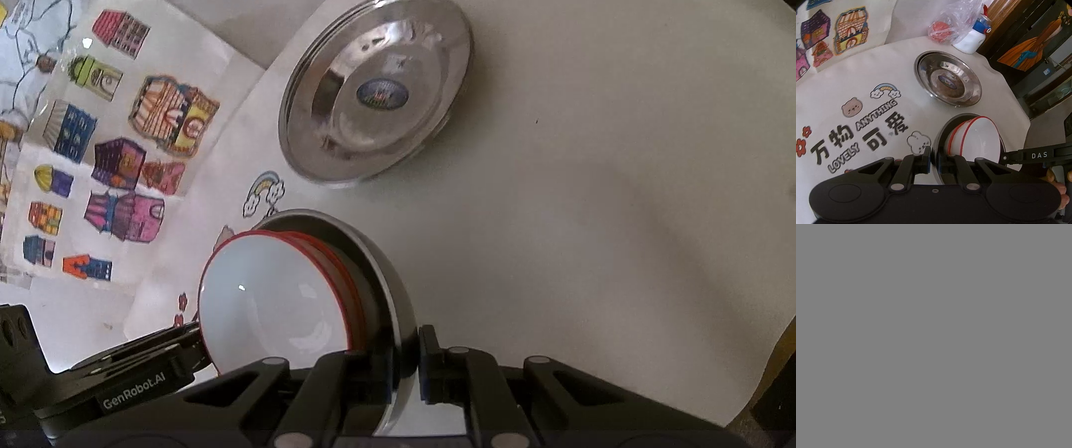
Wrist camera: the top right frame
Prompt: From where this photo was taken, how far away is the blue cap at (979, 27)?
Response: Approximately 31 centimetres

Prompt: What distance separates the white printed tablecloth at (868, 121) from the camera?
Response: Approximately 19 centimetres

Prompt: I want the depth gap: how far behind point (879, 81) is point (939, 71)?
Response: Approximately 7 centimetres

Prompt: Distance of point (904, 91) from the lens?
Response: Approximately 25 centimetres

